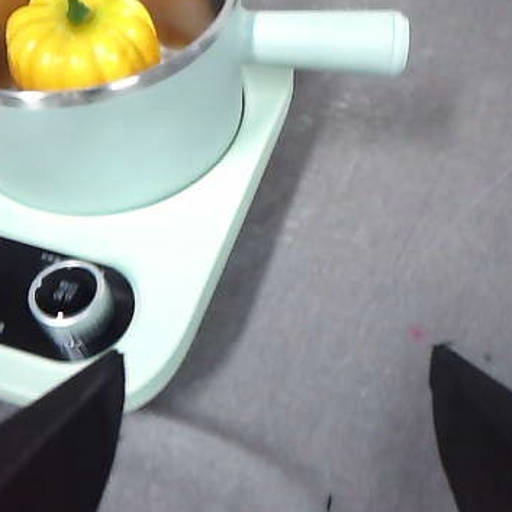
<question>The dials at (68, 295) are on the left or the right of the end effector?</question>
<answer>left</answer>
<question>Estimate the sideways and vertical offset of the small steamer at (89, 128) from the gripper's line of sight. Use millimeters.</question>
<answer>left: 80 millimetres; up: 4 millimetres</answer>
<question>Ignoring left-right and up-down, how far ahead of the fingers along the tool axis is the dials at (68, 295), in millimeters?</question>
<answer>149 millimetres</answer>
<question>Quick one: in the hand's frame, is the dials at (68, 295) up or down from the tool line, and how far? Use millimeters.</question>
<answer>down: 65 millimetres</answer>
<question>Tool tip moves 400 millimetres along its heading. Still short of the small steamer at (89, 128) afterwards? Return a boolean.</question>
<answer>false</answer>
